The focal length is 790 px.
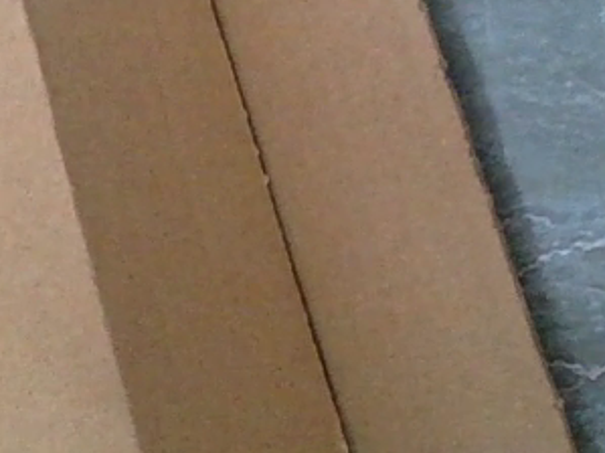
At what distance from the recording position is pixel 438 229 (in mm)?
117

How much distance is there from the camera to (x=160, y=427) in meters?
0.103

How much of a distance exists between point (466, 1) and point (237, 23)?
0.129ft

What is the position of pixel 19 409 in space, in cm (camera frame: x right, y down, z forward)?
(-4.2, 2.7, 11.5)

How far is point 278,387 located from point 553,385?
0.129 ft

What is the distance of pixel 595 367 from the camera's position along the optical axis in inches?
4.36

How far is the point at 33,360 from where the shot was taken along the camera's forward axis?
0.368 ft

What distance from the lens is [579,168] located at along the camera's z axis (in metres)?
0.110

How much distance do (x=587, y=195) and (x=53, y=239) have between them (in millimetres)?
73

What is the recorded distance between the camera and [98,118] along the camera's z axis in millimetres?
110

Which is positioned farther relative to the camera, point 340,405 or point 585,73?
point 340,405

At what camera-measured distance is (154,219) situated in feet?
0.368

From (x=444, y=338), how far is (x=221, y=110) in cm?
5.0

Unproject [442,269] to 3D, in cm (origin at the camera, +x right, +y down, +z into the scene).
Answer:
(2.0, 0.6, 11.8)

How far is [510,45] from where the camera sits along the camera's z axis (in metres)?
0.114

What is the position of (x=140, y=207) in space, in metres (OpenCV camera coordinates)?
(-0.023, -0.003, 0.111)

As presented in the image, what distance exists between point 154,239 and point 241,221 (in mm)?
18

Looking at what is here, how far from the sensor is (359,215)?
12.4 centimetres
